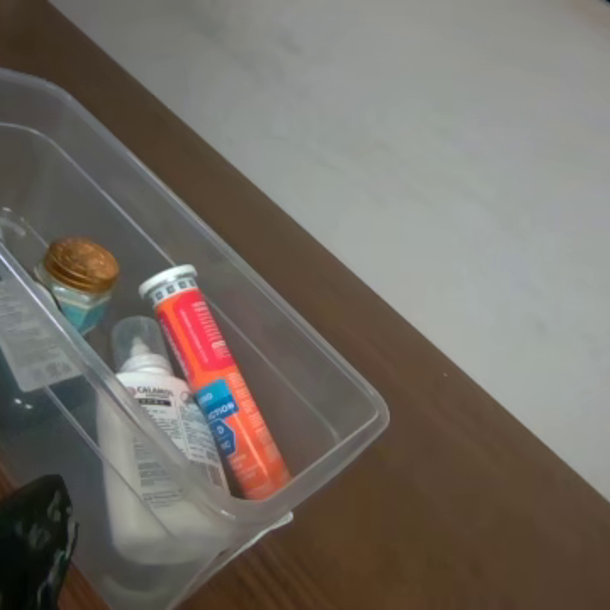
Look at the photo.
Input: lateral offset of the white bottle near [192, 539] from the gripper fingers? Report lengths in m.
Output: 0.061 metres left
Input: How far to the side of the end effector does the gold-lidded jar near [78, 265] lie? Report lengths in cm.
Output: 15.2 centimetres left
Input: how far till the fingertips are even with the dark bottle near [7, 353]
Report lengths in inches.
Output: 5.7 inches
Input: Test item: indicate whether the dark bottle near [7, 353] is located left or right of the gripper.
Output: left
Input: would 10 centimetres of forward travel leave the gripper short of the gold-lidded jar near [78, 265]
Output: yes
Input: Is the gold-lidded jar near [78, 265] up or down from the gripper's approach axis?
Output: down
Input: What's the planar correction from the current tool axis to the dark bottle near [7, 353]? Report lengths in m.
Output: 0.153 metres left, 0.054 metres down
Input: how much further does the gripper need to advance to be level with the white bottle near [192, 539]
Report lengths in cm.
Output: 9.1 centimetres
